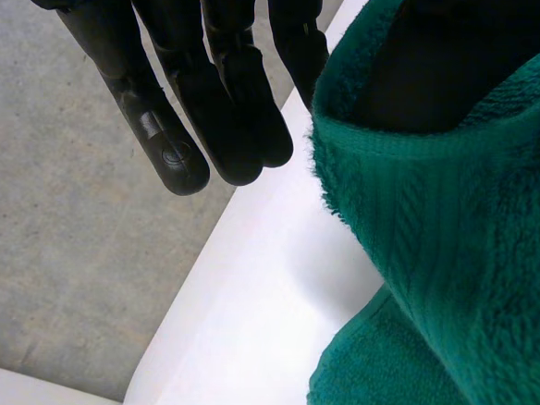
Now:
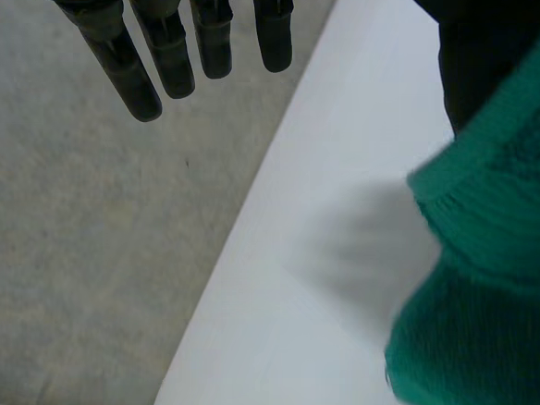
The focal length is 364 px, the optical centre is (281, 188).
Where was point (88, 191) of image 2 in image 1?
[80, 167]
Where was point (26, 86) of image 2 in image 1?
[23, 57]
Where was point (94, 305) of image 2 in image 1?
[80, 278]
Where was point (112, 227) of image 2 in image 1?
[101, 204]
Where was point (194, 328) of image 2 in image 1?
[175, 309]
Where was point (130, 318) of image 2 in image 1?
[115, 293]
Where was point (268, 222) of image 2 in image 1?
[251, 214]
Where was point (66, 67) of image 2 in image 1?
[63, 41]
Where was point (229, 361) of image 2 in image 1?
[196, 349]
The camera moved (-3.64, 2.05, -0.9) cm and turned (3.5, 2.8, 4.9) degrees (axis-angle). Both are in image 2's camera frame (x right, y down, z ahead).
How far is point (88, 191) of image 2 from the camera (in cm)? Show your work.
Same point in image 1: (80, 167)
Lens distortion: small
Corrected for the turn = (80, 167) rotated by (-3.5, -2.8, -4.9) degrees = (56, 207)
Parallax in x = 56 − 88 = -32 px
Pixels from centre = 56 − 281 = -225 px
Depth = (focal length × move right − pixels from centre × move ahead) / parallax = (364 × (-3.64) − (-225) × (-0.9)) / (-32) = (-1324.96 − 202.5) / (-32) = -1527.46 / (-32) = 47.7 cm
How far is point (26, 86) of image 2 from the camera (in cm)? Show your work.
Same point in image 1: (23, 57)
Lens distortion: small
Corrected for the turn = (23, 57) rotated by (-3.5, -2.8, -4.9) degrees = (-9, 101)
Parallax in x = -9 − 26 = -35 px
Pixels from centre = -9 − 281 = -290 px
Depth = (focal length × move right − pixels from centre × move ahead) / parallax = (364 × (-3.64) − (-290) × (-0.9)) / (-35) = (-1324.96 − 261) / (-35) = -1585.96 / (-35) = 45.3 cm
